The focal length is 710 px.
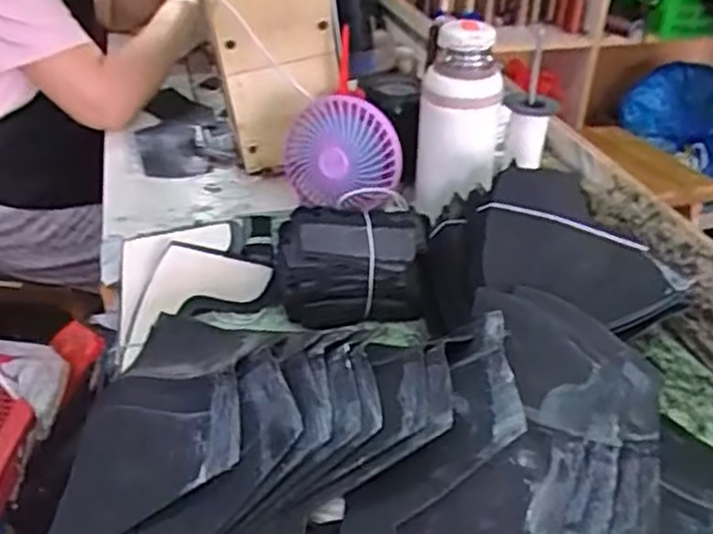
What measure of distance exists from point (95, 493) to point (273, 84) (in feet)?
1.411

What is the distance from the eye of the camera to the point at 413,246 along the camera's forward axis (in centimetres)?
63.7

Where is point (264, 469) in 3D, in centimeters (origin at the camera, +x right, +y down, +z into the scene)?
(-6.0, 13.2, 46.3)

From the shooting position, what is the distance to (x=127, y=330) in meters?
0.628

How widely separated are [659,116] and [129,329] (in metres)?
1.550

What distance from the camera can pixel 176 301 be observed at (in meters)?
0.639

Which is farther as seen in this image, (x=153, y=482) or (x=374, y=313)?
(x=374, y=313)

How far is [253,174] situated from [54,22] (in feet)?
0.941

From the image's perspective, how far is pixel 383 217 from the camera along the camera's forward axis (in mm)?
658

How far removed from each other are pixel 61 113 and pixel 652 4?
4.348ft

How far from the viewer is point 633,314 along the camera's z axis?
55.9 cm

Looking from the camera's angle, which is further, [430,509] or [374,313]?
[374,313]

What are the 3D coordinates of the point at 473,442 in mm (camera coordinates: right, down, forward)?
(74, 111, 449)

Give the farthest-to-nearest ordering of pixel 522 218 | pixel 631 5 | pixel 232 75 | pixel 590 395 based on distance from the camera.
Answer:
pixel 631 5
pixel 232 75
pixel 522 218
pixel 590 395

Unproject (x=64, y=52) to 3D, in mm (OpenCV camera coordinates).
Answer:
(-319, -234, 776)

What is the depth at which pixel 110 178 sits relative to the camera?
834 mm

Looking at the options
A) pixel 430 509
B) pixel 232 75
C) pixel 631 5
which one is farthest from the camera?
pixel 631 5

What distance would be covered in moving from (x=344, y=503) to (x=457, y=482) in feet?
0.235

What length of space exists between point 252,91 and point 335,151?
0.386ft

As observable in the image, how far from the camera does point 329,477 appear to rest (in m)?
0.449

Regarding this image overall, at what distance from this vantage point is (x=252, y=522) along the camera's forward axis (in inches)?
17.27

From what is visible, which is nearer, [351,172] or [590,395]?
[590,395]

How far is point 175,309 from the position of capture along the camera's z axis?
64.0 centimetres
